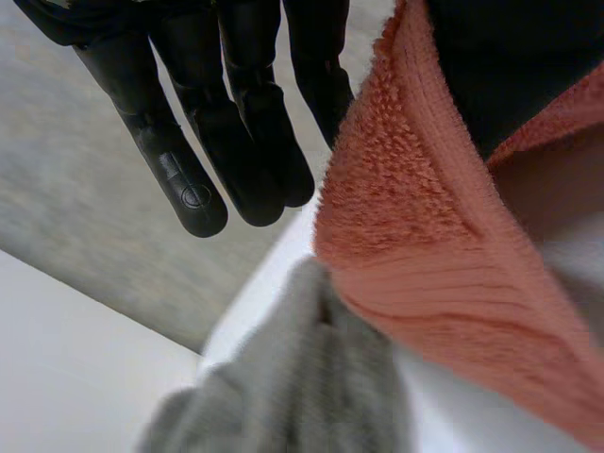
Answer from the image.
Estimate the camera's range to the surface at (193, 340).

It's about 640 mm away.

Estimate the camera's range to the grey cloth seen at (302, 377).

It's about 211 mm away.

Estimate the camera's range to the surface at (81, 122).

It's about 532 mm away.

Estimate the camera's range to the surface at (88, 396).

It's about 413 mm away.

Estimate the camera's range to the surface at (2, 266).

It's about 511 mm away.

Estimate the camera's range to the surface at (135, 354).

It's about 529 mm away.

